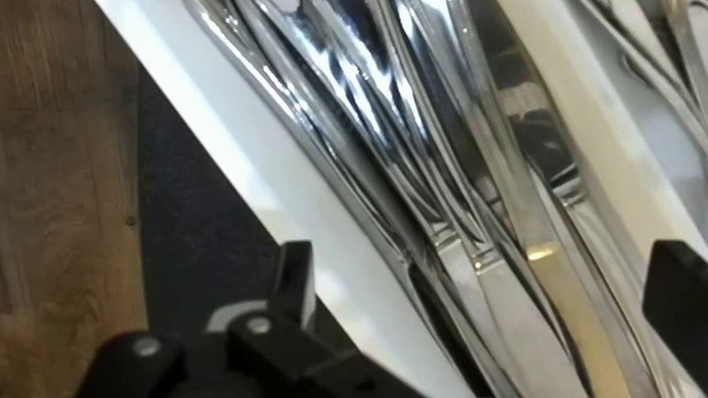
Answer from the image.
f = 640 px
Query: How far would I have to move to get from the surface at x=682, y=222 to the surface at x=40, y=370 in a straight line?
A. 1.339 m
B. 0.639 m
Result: A. 1.339 m
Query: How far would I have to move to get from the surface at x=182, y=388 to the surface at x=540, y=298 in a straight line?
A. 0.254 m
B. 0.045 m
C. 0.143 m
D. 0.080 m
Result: C. 0.143 m
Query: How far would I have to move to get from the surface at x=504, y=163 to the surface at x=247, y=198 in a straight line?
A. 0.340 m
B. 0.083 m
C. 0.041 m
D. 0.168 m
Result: B. 0.083 m
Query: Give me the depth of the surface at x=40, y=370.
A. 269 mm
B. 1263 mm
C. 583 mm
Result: B. 1263 mm
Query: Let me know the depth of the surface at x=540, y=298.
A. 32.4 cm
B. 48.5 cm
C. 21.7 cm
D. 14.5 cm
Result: C. 21.7 cm
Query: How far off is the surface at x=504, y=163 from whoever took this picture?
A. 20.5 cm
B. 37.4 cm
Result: A. 20.5 cm
